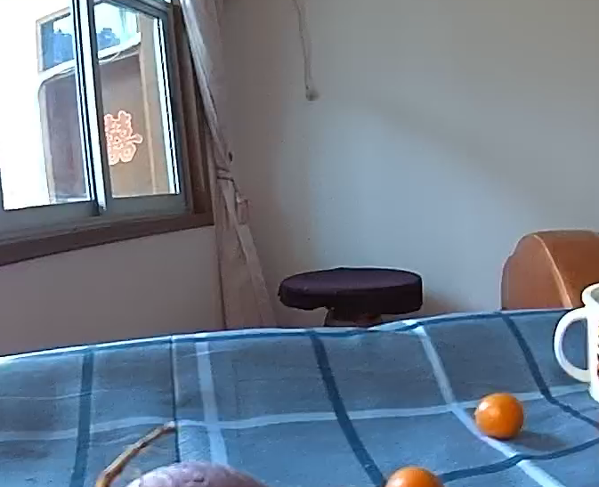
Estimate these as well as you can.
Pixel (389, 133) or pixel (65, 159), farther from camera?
pixel (389, 133)
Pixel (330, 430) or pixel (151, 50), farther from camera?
pixel (151, 50)
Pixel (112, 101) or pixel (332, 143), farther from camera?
pixel (332, 143)
